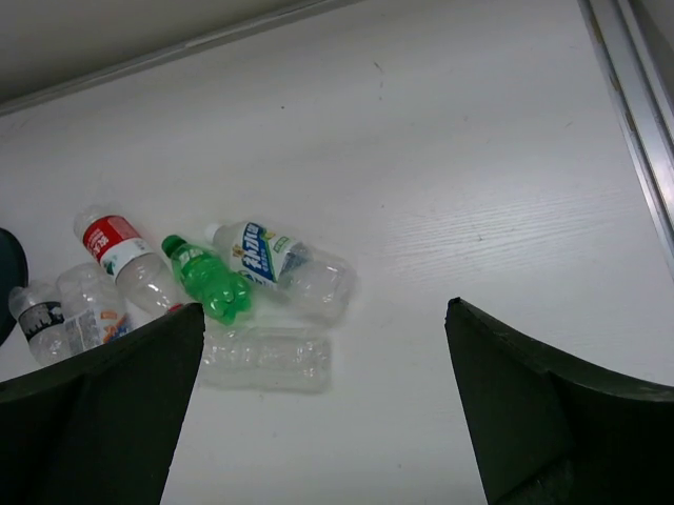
Judging from the image, how far is point (562, 336) from point (318, 96) (centimeters)? Return JSON. Answer: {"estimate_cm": 43.5}
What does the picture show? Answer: Several plastic bottles, one of them green, lie on the left side of a white surface, with two dark gripper fingers at the bottom of the view.
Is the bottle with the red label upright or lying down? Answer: Lying down
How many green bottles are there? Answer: One
distance from camera to point (562, 336) (centimeters)? Return JSON. Answer: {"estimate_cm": 43.9}
Point (656, 26) is how far from the metal rail at (632, 106) (centimeters)? Return JSON. Answer: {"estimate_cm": 12.1}
